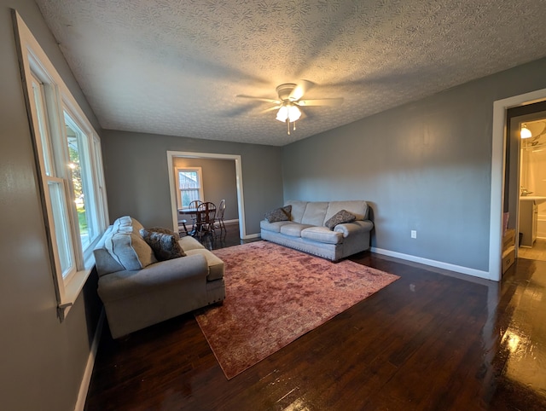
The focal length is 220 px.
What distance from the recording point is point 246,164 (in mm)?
5355

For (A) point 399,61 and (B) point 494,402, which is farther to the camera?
(A) point 399,61

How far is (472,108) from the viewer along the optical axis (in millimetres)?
2662

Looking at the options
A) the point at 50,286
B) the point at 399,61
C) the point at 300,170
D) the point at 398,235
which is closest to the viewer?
the point at 50,286

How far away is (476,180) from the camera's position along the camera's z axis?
8.79ft

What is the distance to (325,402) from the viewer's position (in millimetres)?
1246

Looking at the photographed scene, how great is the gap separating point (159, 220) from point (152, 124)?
1.83m

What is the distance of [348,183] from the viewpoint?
14.0 feet

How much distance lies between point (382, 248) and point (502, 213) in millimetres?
1606

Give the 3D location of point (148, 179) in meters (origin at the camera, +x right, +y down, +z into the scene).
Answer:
(-2.41, -0.51, 4.22)

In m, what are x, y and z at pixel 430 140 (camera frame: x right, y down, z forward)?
(2.21, -0.92, 3.05)

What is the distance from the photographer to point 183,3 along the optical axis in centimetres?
136

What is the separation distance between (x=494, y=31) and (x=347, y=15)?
128cm

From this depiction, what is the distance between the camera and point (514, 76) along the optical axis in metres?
2.34

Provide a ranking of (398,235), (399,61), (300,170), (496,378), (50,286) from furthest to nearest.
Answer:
(300,170)
(398,235)
(399,61)
(496,378)
(50,286)

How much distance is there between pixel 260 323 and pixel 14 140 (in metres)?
1.98

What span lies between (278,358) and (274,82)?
2.58 m

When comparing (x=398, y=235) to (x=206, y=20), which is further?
(x=398, y=235)

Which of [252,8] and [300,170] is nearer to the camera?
[252,8]

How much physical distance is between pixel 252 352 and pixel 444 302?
1.97 meters

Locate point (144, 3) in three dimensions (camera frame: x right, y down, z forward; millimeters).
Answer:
(-795, -1249, 1345)

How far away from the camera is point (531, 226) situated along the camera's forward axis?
3.83 m

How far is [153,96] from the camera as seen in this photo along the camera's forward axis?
2.64 m
